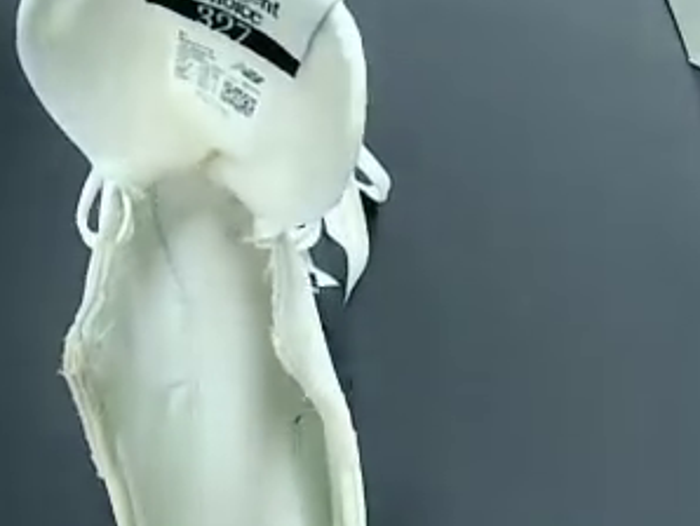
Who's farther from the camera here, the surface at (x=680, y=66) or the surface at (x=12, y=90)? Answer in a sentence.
The surface at (x=680, y=66), it's more distant.
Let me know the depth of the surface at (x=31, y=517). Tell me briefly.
Around 18.2 cm.
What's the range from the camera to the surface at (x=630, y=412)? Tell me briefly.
Around 23.4 cm.
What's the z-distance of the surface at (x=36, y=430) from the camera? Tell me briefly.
About 19.4 cm.
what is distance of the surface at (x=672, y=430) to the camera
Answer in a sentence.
It's 23.5 cm away.
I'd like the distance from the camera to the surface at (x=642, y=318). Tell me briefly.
Maybe 24.8 cm.
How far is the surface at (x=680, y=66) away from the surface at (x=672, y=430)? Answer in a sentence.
It comes to 28.3 cm.
